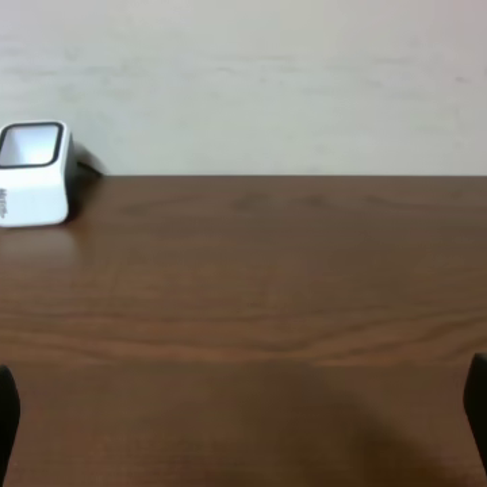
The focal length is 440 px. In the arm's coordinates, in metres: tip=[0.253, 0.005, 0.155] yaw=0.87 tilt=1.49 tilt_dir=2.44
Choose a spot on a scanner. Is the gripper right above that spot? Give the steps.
Scanner: pixel (30, 172)
Where the gripper would land: below the picture
Error right in the picture ≈ -0.217 m
Error up in the picture ≈ 0.374 m
Picture right, in the arm's axes = (cos(yaw), sin(yaw)) = (cos(0.87), sin(0.87)) = (0.645, 0.764)
Picture up, in the arm's axes = (-sin(yaw), cos(yaw)) = (-0.764, 0.645)
Move = error right × picture right + error up × picture up = -0.217 × (0.645, 0.764) + 0.374 × (-0.764, 0.645) = (-0.426, 0.075) m
Goal = tip + move = (0.253, 0.005) + (-0.426, 0.075) = (-0.173, 0.080) m
Distance to move = √((-0.426)² + 0.075²) = 0.433 m
Lined up (within 0.02 m)? 0.433 ≥ 0.02, so no
